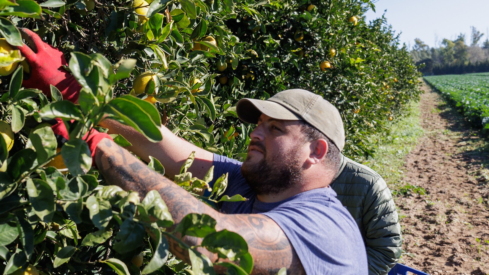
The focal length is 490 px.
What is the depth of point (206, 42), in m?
2.033
